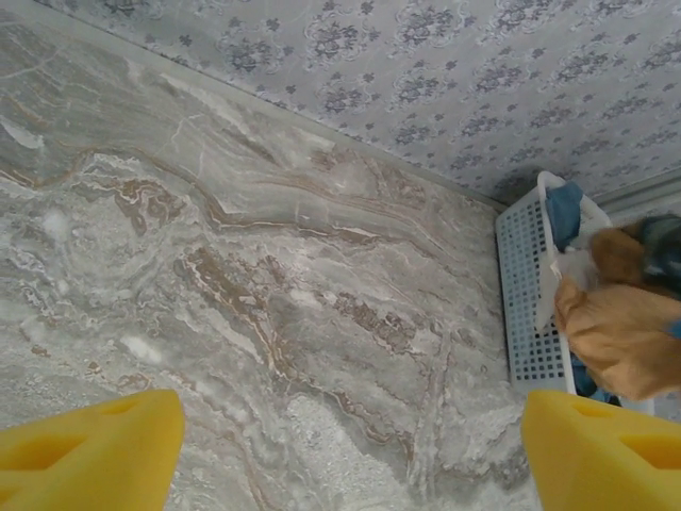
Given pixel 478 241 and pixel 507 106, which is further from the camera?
pixel 478 241

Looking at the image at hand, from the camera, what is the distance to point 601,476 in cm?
6.5

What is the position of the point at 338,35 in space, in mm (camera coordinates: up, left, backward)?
(208, 6, -392)

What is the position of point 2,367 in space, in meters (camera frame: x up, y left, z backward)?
(-0.070, 0.216, -0.260)

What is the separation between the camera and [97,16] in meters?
0.36

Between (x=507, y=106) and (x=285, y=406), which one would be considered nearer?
(x=285, y=406)

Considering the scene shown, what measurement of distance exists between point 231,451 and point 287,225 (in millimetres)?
213

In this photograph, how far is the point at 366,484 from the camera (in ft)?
1.32

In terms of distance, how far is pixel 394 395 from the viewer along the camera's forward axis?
455mm

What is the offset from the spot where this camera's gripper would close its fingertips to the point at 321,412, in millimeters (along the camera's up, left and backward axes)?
(-113, 24, -301)

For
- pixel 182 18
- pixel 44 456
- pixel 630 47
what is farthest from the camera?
pixel 630 47

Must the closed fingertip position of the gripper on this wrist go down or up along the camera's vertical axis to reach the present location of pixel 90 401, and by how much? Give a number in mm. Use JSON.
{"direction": "down", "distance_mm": 65}

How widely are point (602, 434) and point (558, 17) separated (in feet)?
1.40

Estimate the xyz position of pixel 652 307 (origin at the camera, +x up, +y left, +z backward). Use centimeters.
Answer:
(-5.6, -34.0, -45.7)

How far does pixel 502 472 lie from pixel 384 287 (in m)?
0.29

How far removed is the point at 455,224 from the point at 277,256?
1.023 feet

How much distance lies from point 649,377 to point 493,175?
0.34m

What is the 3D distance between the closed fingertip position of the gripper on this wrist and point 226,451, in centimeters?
28.4

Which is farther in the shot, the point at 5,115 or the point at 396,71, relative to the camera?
the point at 396,71

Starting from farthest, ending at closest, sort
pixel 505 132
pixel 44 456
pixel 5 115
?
pixel 505 132 → pixel 5 115 → pixel 44 456

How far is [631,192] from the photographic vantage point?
2.311 ft

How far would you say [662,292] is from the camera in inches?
18.94

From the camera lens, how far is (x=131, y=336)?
31.1cm

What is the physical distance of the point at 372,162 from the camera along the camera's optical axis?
0.54m

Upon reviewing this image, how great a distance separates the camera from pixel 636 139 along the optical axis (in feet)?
1.88

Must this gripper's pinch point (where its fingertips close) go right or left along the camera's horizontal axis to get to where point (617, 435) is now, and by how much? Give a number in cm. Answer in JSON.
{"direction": "right", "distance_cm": 4.4}

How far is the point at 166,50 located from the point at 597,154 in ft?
1.92
